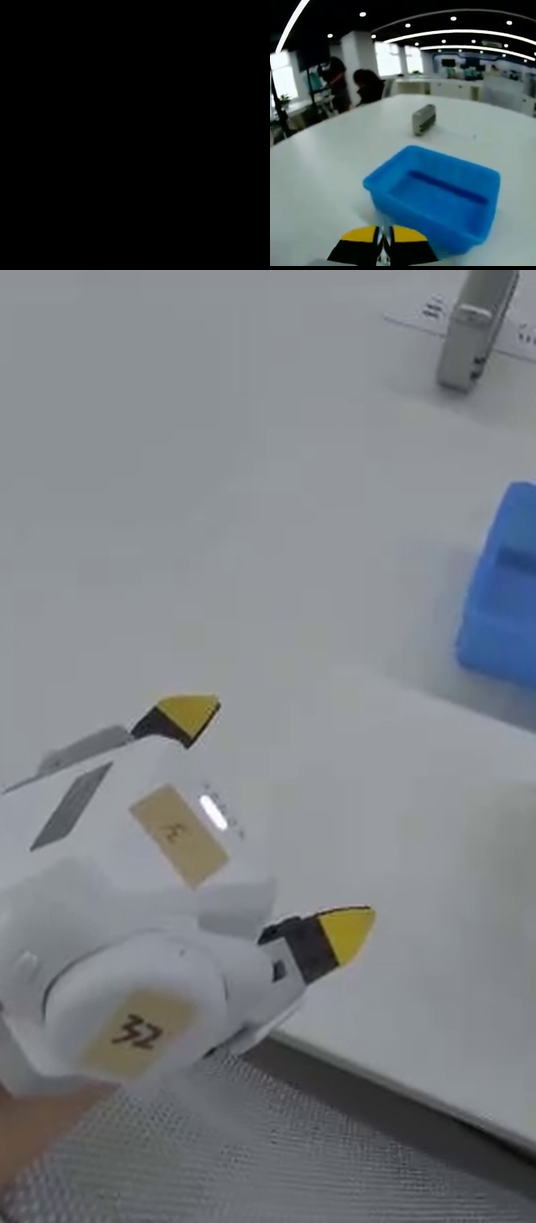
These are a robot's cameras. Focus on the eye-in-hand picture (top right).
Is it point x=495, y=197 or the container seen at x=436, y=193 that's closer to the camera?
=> point x=495, y=197
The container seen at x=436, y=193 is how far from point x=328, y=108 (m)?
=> approx. 2.216 m
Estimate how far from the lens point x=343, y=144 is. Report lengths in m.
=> approx. 0.414 m
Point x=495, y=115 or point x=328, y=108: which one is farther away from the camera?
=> point x=328, y=108
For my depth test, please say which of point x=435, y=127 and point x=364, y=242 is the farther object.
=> point x=435, y=127
